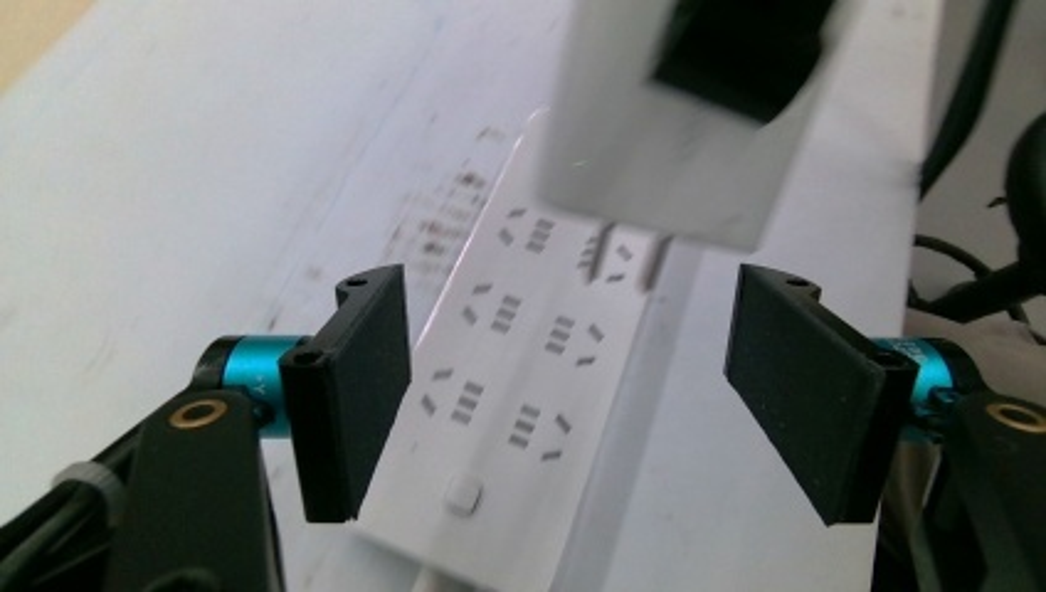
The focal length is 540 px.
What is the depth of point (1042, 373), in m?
0.355
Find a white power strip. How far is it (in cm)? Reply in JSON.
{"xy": [521, 353], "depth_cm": 22.7}
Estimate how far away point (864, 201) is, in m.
0.300
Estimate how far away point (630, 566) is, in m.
0.223
